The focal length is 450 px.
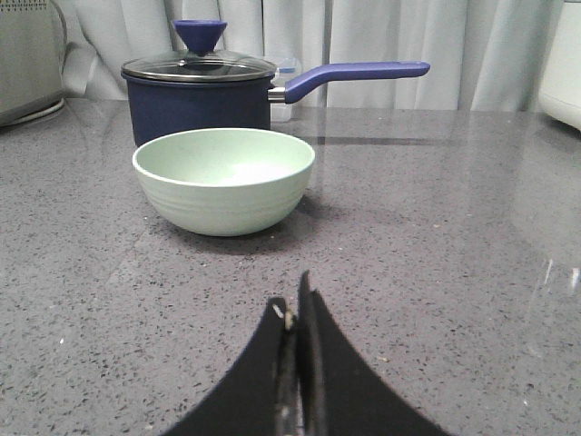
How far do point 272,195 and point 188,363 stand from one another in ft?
0.393

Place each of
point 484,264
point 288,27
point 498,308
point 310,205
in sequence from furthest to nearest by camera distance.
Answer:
point 288,27 > point 310,205 > point 484,264 > point 498,308

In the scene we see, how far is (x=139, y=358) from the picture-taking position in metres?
0.222

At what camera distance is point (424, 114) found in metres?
0.704

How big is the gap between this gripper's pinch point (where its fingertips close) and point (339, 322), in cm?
13.8

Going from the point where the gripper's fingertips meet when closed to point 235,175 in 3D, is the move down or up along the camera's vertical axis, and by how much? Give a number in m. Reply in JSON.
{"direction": "up", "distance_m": 0.061}

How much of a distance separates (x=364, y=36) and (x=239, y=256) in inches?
20.05

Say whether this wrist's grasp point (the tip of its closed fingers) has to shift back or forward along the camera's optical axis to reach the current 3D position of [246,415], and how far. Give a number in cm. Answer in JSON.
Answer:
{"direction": "back", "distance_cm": 5.1}

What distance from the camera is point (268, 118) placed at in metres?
0.514

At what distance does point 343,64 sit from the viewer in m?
0.502

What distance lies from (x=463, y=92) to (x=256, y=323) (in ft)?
2.063

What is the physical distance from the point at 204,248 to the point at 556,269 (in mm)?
241

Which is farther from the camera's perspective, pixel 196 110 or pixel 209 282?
pixel 196 110

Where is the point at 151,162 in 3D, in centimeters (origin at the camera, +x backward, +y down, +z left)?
(-34.8, -3.5, 10.6)

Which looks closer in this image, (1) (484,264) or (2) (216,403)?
(2) (216,403)

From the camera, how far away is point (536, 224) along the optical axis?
36.3 centimetres

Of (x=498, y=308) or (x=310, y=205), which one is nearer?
(x=498, y=308)

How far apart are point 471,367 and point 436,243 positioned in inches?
4.89

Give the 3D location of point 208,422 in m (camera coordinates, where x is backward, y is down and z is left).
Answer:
(-0.064, 0.031, 0.011)

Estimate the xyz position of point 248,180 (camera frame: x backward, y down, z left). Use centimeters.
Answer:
(-40.3, -2.5, 3.6)

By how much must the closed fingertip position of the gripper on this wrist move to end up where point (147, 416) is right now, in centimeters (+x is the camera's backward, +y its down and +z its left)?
(-7.6, 5.7, 6.3)

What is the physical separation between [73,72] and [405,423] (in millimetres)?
863

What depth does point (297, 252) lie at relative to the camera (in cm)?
31.7

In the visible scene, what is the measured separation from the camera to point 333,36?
27.11 inches

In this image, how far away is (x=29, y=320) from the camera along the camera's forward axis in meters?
0.247

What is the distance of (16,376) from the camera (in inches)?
8.29

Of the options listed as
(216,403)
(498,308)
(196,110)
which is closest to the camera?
(216,403)
